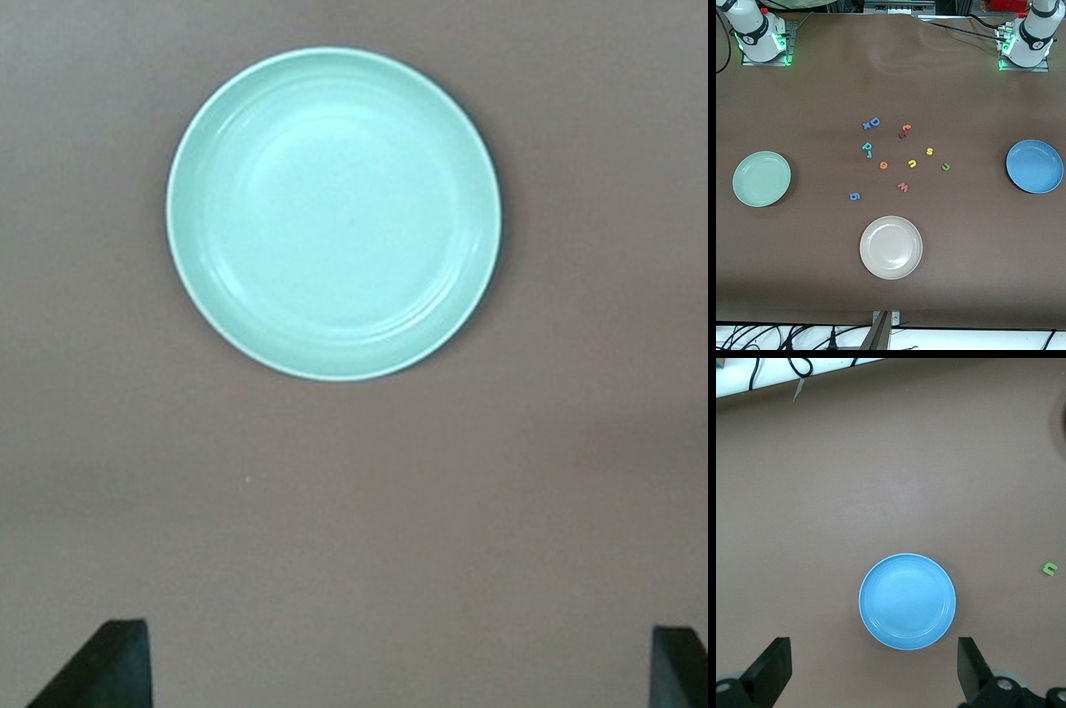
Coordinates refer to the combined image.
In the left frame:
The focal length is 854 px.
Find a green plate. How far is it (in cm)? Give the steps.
Pixel: (335, 214)
Opposite edges: (166, 215), (502, 215)
Apparent size = 502 - 166 = 336 px
True size: about 20.0 cm
Distance = focal length * true size / apparent size = 854 * 20.0 / 336 = 50.8 cm
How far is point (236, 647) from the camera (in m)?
0.608
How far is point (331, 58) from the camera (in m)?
0.487
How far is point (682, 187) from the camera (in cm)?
52.6
